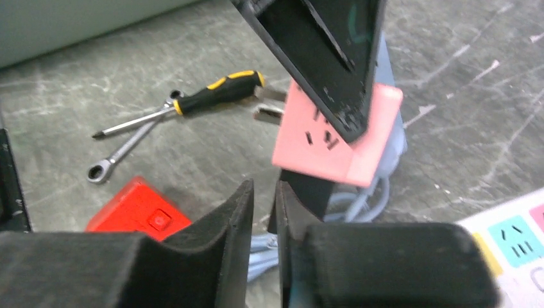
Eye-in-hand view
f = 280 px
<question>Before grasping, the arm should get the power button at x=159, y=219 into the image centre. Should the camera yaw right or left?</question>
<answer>left</answer>
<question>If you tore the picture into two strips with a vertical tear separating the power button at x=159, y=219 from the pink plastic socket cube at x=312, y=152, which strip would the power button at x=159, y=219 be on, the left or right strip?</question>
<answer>left</answer>
